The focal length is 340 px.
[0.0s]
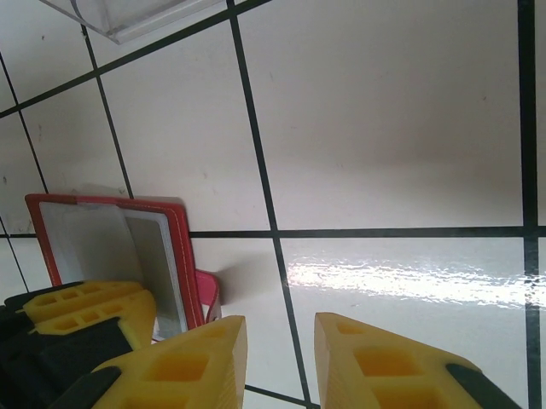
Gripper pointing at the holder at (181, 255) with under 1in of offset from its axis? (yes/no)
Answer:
no
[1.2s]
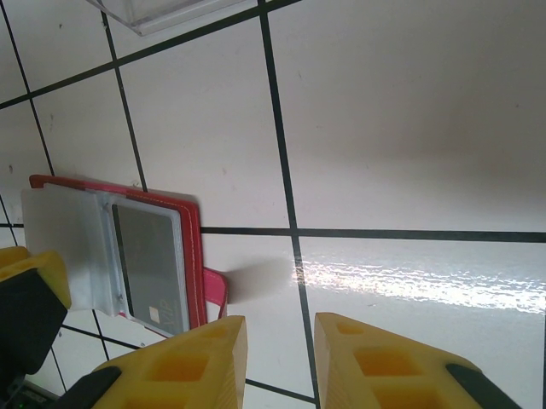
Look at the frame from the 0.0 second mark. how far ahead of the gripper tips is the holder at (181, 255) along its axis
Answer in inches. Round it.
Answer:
4in
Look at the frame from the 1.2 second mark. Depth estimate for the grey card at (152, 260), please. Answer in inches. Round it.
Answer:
8in
